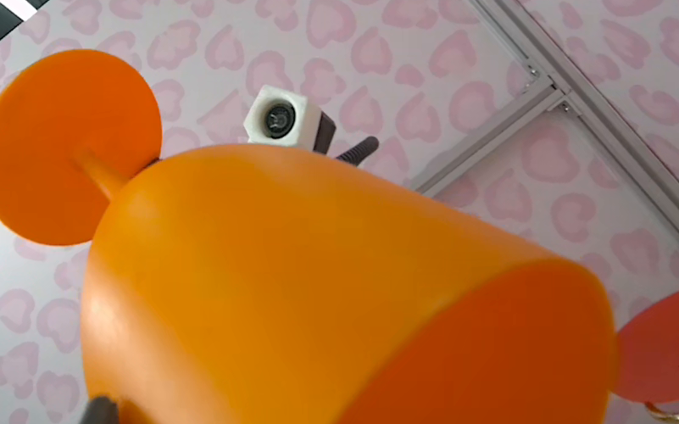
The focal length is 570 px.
From the viewpoint of this photo, the spot at pixel (61, 392) is 78 cm away.
The segment joining the spot at pixel (659, 147) and the spot at pixel (620, 103) has a length of 7 cm.
A string stretched from the spot at pixel (61, 392) to the spot at pixel (646, 37) would measure 83 cm.
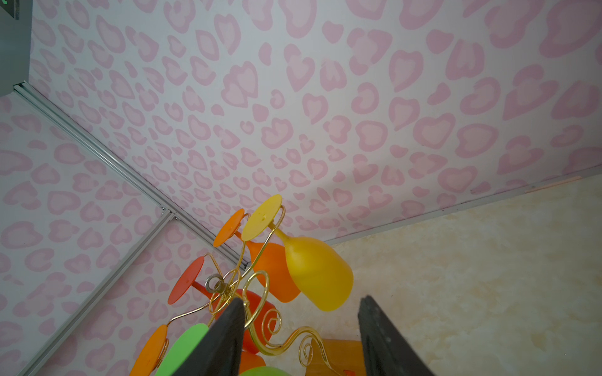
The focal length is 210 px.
From the viewpoint of this photo, the spot at pixel (328, 252) is 31 cm away.
The segment joining the spot at pixel (239, 252) and the spot at pixel (122, 325) has a length of 45 cm.
A string stretched from the spot at pixel (95, 180) to the spot at pixel (424, 75) would measure 100 cm.
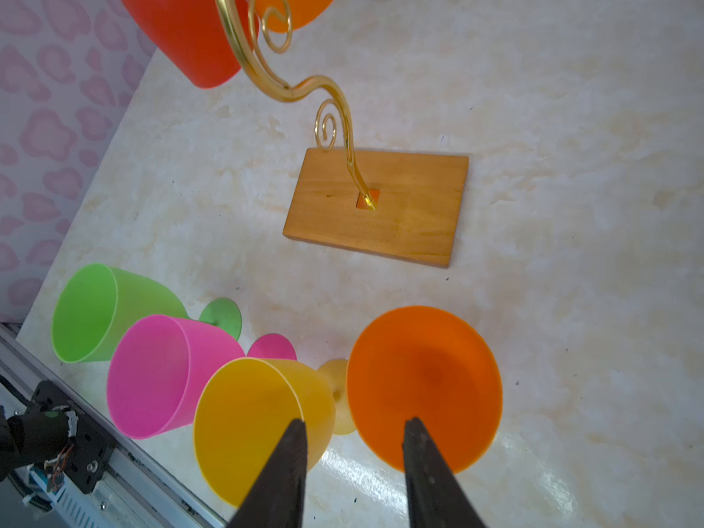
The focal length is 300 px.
From the viewpoint of this photo, the spot at pixel (203, 256) is 46 cm away.
The segment joining the spot at pixel (90, 152) and the spot at pixel (453, 454) has a length of 85 cm.
A string stretched from the spot at pixel (297, 323) to the spot at pixel (203, 256) would measure 19 cm.
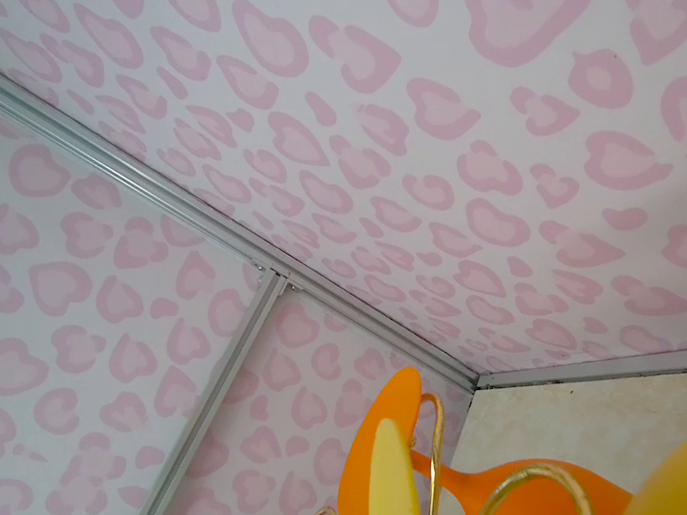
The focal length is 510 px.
From the viewpoint of this photo, the spot at pixel (261, 316) is 84 cm away.
The segment joining the spot at pixel (231, 328) and the spot at pixel (473, 96) has a length of 56 cm.
A string stretched from the spot at pixel (480, 18) to the spot at pixel (261, 316) would measure 58 cm.
